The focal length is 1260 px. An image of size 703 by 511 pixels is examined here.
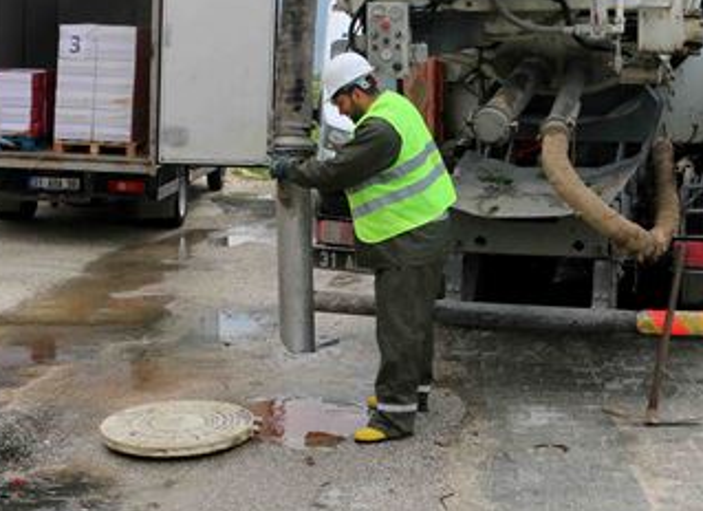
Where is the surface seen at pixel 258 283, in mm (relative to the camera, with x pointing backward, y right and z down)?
(-10499, -772, 229)

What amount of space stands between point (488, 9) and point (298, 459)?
2.78 metres

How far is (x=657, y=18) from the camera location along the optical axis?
6.78m

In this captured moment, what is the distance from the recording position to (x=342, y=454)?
5.82 metres

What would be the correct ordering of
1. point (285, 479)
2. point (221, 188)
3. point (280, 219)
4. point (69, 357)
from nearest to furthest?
point (285, 479) → point (280, 219) → point (69, 357) → point (221, 188)

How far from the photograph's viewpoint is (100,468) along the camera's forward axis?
18.4ft

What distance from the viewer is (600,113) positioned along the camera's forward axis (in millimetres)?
7849

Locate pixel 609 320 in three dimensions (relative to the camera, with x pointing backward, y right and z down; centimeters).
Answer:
(-714, 143, 36)

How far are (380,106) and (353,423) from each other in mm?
1594

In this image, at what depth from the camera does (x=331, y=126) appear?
8.70m

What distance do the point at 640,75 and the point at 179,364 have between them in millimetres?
3179

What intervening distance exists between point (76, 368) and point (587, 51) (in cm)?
349

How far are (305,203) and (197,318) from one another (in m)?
2.74

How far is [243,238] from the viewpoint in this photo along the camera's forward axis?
13212 millimetres

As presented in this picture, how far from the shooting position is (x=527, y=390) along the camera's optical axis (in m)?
7.07

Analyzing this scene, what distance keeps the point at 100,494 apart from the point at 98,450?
60cm

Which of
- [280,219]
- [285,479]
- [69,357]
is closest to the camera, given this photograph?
[285,479]

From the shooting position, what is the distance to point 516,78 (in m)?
7.46

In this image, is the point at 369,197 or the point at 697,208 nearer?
the point at 369,197

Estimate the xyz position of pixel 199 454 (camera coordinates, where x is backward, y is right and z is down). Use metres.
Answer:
(-5.71, -0.69, 0.90)

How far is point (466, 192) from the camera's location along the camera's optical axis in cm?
733

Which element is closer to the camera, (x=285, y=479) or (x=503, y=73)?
(x=285, y=479)
